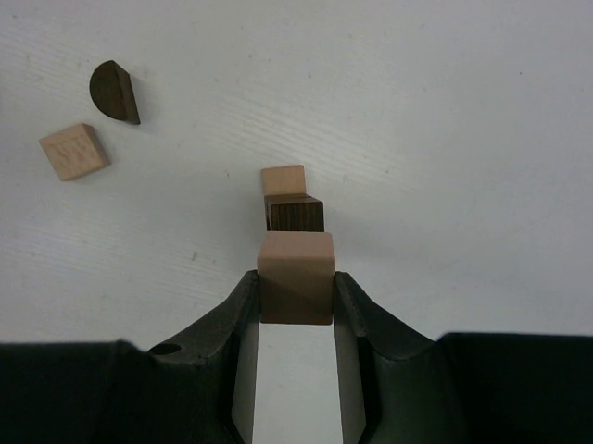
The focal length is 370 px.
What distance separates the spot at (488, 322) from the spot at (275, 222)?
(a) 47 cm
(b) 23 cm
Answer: (b)
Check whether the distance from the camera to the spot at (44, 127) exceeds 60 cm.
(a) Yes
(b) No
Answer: (b)
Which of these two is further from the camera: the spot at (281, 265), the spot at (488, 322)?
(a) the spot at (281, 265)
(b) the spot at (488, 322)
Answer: (b)
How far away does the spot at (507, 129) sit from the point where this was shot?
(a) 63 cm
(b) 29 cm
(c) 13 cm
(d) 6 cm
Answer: (b)
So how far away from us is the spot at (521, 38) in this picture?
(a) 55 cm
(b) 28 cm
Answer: (b)
